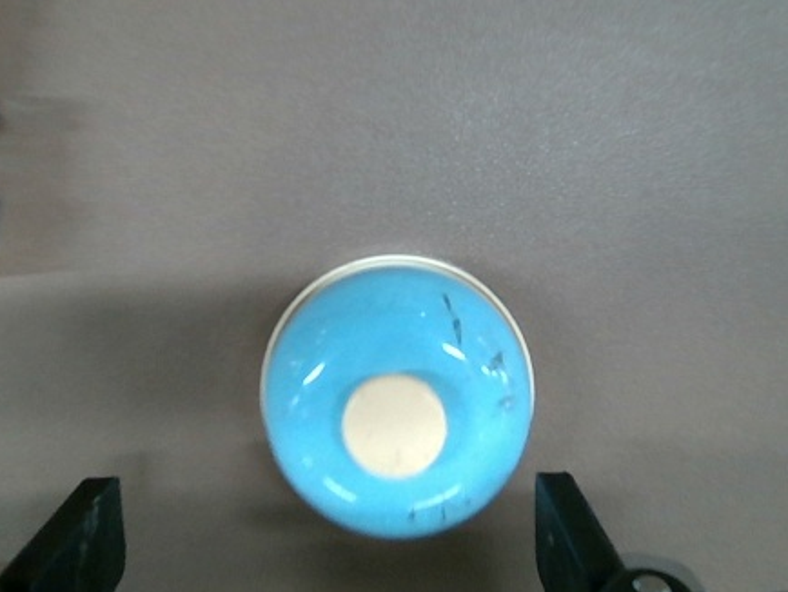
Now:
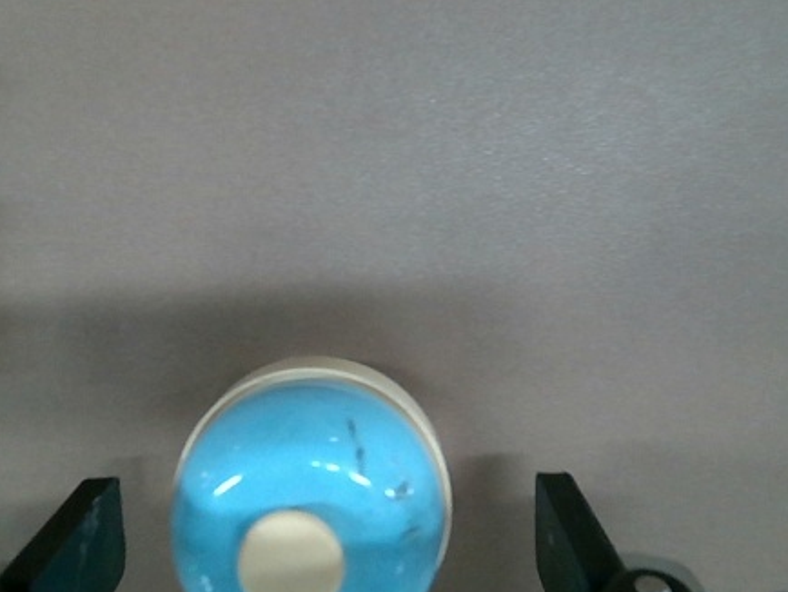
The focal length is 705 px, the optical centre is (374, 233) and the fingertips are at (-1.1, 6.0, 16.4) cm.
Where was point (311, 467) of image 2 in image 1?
[410, 335]
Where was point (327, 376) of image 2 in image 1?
[413, 262]
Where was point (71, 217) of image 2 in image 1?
[150, 116]
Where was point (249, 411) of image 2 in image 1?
[336, 297]
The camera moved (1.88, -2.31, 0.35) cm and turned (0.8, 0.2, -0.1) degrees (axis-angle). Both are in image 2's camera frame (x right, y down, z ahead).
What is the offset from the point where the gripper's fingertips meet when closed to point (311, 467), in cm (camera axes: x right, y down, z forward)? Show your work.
Same point in image 1: (410, 335)
Lens distortion: small
Corrected for the turn = (410, 335) rotated by (-0.8, -0.2, 0.1) degrees = (407, 345)
Parallax in y = 345 - 467 = -122 px
Pixels from centre = 345 - 233 = 112 px
Depth = (focal length * move down - pixels from centre * move ahead) / parallax = (705 * (-2.31) - 112 * 0.35) / (-122) = (-1628.55 - 39.2) / (-122) = -1667.75 / (-122) = 13.7 cm
Right of the camera = (x - centre x) * depth / focal length = (311 - 374) * 13.7 / 705 = -1.2 cm
Down from the camera = (y - centre y) * depth / focal length = (467 - 233) * 13.7 / 705 = 4.5 cm
Offset = (right, down, depth) - fingertips = (-1.2, 4.5, 13.7) - (-1.1, 6.0, 16.4) = (-0.1, -1.5, -2.7) cm
Between the fingers? maybe
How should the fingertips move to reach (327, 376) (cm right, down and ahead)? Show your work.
Same point in image 1: (413, 262)
Lens distortion: small
Corrected for the turn = (413, 262) rotated by (-0.8, -0.2, 0.1) degrees = (410, 272)
Parallax in y = 272 - 376 = -104 px
Pixels from centre = 272 - 233 = 39 px
Depth = (focal length * move down - pixels from centre * move ahead) / parallax = (705 * (-2.31) - 39 * 0.35) / (-104) = (-1628.55 - 13.65) / (-104) = -1642.2 / (-104) = 15.8 cm
Right of the camera = (x - centre x) * depth / focal length = (327 - 374) * 15.8 / 705 = -1.1 cm
Down from the camera = (y - centre y) * depth / focal length = (376 - 233) * 15.8 / 705 = 3.2 cm
Offset = (right, down, depth) - fingertips = (-1.1, 3.2, 15.8) - (-1.1, 6.0, 16.4) = (0.0, -2.8, -0.6) cm
Between the fingers? no
